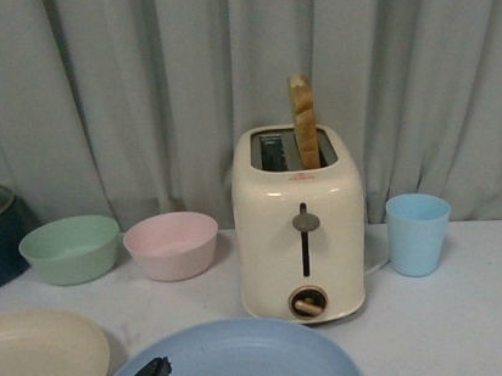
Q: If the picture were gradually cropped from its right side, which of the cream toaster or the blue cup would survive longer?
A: The cream toaster.
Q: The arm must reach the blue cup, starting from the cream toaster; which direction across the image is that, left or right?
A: Right.
